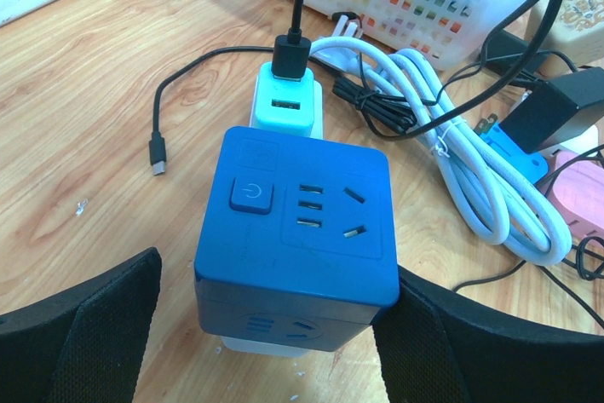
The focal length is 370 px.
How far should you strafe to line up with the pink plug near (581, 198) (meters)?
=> 0.221 m right to line up with the pink plug near (581, 198).
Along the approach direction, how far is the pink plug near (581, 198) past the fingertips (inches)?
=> About 3.5 in, forward only.
